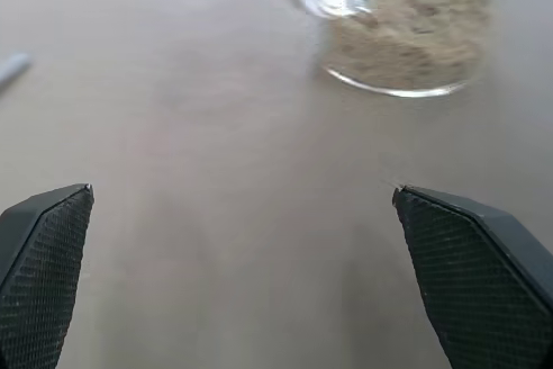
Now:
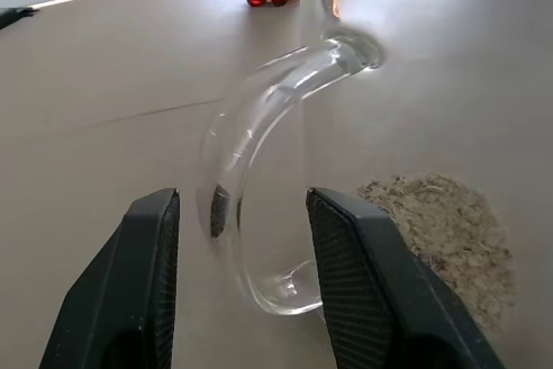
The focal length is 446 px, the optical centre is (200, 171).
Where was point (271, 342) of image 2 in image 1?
moved
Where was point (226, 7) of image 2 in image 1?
out of view
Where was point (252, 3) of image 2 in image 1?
out of view
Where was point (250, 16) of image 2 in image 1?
out of view
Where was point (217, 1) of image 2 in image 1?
out of view
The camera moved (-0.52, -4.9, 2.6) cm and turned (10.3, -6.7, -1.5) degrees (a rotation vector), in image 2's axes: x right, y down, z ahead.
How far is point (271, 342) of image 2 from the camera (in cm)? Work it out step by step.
Match in image 1: it moved, so can't triangulate
Estimated depth: about 9.9 cm
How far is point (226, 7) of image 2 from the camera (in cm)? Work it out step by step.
Match in image 1: out of view, so can't triangulate
Estimated depth: about 39.7 cm
